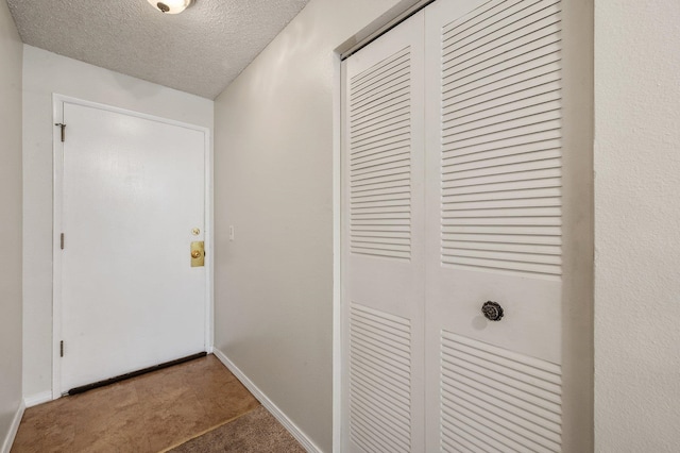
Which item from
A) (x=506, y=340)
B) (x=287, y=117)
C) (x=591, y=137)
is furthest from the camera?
(x=287, y=117)

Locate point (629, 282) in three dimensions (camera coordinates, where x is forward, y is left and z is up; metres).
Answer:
(0.56, -0.60, -0.12)

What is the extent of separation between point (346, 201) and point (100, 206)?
6.47ft

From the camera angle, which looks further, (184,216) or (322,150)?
(184,216)

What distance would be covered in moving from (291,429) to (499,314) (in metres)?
1.40

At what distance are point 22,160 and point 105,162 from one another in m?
0.42

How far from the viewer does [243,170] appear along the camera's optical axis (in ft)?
6.87

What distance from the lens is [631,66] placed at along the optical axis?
562 mm

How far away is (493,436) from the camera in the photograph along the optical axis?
84 cm

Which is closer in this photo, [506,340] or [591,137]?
[591,137]

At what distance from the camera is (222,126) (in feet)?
7.97

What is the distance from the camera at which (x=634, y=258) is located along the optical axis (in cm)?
56

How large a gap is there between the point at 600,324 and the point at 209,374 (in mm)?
2483

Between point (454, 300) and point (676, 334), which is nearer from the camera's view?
point (676, 334)

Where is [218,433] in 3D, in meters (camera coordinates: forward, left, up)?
(1.57, 0.70, -1.19)

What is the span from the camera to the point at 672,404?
1.72 ft

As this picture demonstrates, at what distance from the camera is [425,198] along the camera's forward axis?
101 cm

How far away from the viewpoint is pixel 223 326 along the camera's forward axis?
2389 millimetres

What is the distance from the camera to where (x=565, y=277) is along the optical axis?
28.0 inches

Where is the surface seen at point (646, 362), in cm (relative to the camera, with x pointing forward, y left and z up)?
(55, -61, -27)

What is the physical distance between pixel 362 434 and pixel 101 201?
7.76ft

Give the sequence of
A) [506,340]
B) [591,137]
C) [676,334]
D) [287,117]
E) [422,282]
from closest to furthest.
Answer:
[676,334] → [591,137] → [506,340] → [422,282] → [287,117]

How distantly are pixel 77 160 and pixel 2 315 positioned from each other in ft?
3.64
